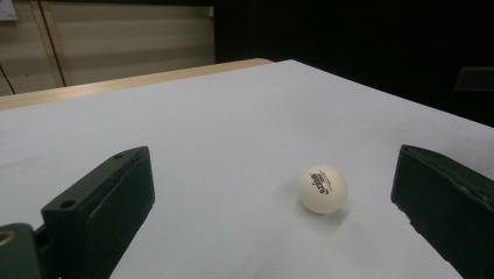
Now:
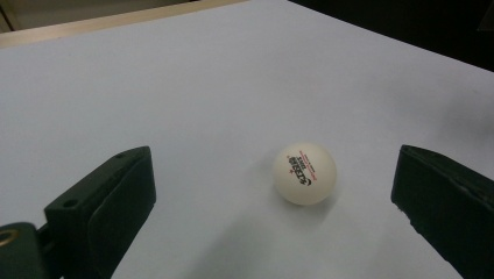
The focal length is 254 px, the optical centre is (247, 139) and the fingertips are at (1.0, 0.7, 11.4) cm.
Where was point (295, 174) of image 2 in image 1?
[316, 186]
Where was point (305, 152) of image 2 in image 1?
[323, 171]
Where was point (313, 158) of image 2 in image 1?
[330, 175]
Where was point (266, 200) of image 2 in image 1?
[291, 211]
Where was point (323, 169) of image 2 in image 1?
[337, 183]
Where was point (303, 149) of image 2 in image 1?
[322, 168]
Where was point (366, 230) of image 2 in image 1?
[375, 237]
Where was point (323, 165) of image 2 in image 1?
[337, 181]
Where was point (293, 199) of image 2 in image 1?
[314, 208]
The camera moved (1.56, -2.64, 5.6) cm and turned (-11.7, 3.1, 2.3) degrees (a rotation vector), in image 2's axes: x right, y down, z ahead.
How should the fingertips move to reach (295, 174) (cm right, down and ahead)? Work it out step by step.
Same point in image 1: (316, 186)
Lens distortion: small
Corrected for the turn = (316, 186) rotated by (11.7, -3.1, -2.3) degrees = (301, 131)
Shift in y = 131 - 174 = -43 px
Pixels from centre = 131 - 139 = -8 px
Depth = (focal length · move down - pixels from centre · move ahead) / shift = (254 · (-2.64) - (-8) · 5.6) / (-43) = (-670.56 - (-44.8)) / (-43) = -625.76 / (-43) = 14.6 cm
Right of the camera = (x - centre x) · depth / focal length = (295 - 247) · 14.6 / 254 = 2.8 cm
Down from the camera = (y - centre y) · depth / focal length = (174 - 139) · 14.6 / 254 = 2.0 cm
From the fingertips = (right, down, depth) - fingertips = (2.8, 2.0, 14.6) - (1.0, 0.7, 11.4) = (1.8, 1.3, 3.2) cm
Would closing now pinch that exact spot? no
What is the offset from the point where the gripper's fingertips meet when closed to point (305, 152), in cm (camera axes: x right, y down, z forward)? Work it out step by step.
Same point in image 1: (323, 171)
Lens distortion: small
Corrected for the turn = (323, 171) rotated by (11.7, -3.1, -2.3) degrees = (308, 116)
Shift in y = 116 - 152 = -36 px
Pixels from centre = 116 - 139 = -23 px
Depth = (focal length · move down - pixels from centre · move ahead) / shift = (254 · (-2.64) - (-23) · 5.6) / (-36) = (-670.56 - (-128.8)) / (-36) = -541.76 / (-36) = 15.0 cm
Right of the camera = (x - centre x) · depth / focal length = (305 - 247) · 15.0 / 254 = 3.4 cm
Down from the camera = (y - centre y) · depth / focal length = (152 - 139) · 15.0 / 254 = 0.8 cm
From the fingertips = (right, down, depth) - fingertips = (3.4, 0.8, 15.0) - (1.0, 0.7, 11.4) = (2.4, 0.1, 3.6) cm
Would closing now pinch that exact spot? no
